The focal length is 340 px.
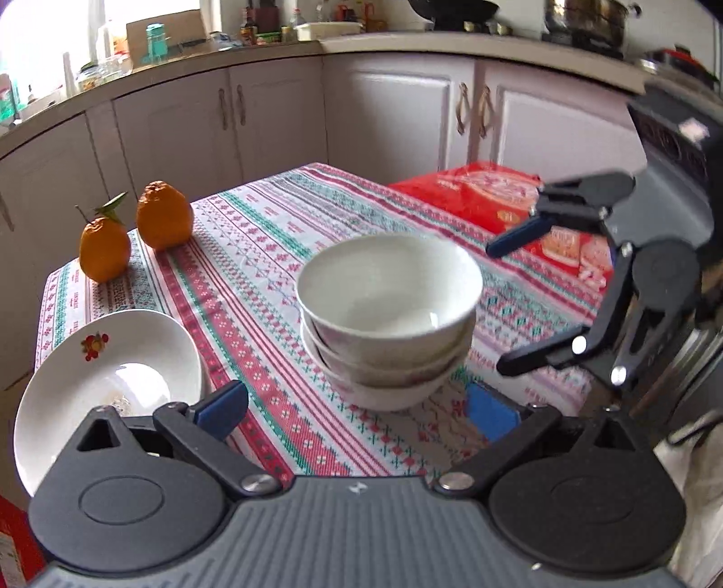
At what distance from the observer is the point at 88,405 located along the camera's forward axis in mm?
198

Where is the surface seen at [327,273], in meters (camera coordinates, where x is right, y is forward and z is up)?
(-0.020, 0.223, 0.020)

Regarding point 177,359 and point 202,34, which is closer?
point 177,359

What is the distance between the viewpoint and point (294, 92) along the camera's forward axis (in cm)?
101.9

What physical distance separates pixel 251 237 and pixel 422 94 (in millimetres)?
719

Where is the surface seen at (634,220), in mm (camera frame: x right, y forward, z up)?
(160, 142, 49)

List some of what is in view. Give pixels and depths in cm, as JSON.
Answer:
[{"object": "counter", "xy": [406, 43], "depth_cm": 70.5}]

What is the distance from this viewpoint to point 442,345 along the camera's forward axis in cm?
16.9

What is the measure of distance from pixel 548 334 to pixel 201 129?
1.07 metres

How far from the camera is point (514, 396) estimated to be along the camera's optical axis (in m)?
0.23

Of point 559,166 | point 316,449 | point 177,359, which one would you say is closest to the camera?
point 316,449

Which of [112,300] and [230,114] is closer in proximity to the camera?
[112,300]

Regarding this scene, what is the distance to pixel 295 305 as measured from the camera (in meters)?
0.31

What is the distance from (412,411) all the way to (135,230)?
50.0 centimetres

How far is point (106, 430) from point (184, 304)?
0.879 ft

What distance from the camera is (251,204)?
0.50 m

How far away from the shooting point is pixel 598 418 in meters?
0.08

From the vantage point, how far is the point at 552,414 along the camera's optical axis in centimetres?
8.9
